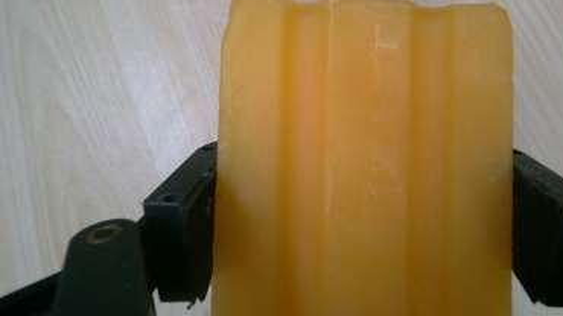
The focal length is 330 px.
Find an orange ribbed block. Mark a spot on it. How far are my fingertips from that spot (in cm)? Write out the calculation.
Where the fingertips would meet: at (348, 152), depth ≈ 11.2 cm
Orange ribbed block: at (364, 157), depth ≈ 7.2 cm
Forward = object depth − fingertip depth = 7.2 − 11.2 = -4.0 cm
Right of the fingertips ≈ 0.0 cm
Down from the fingertips ≈ -0.1 cm
Straight-line distance = √(forward² + right² + down²) = √((-4.0)² + 0.0² + (-0.1)²) = 4.0 cm
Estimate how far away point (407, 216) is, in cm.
7.3
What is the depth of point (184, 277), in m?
0.067
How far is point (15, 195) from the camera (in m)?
0.150
